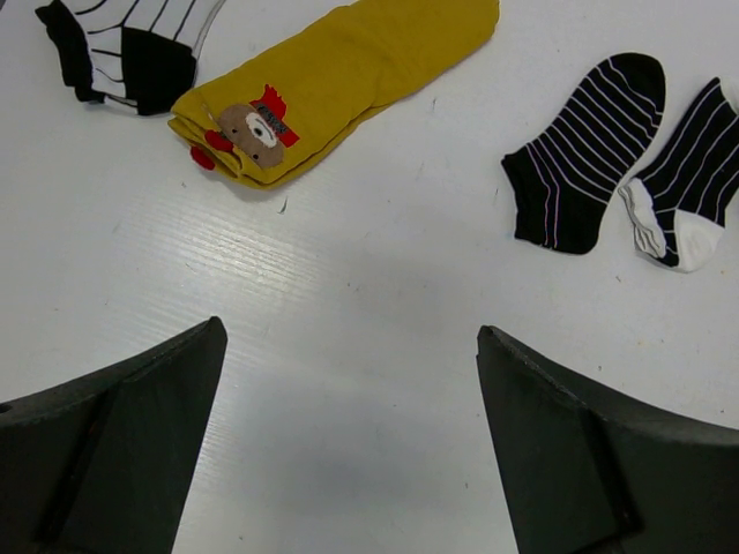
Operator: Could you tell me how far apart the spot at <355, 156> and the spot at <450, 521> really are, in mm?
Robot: 277 millimetres
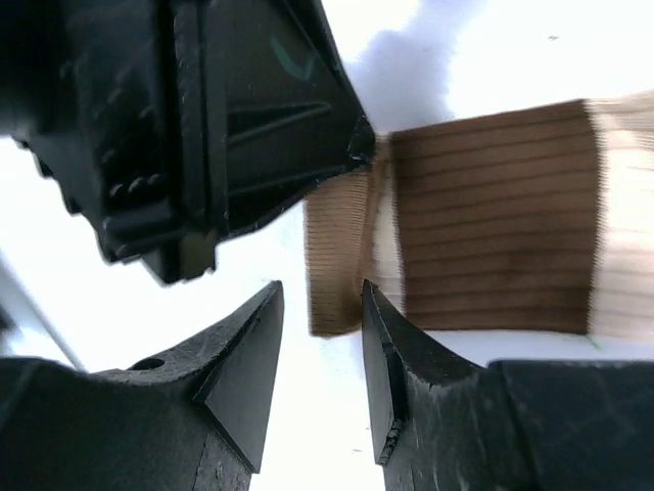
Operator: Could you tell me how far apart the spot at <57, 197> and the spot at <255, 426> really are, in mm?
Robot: 216 millimetres
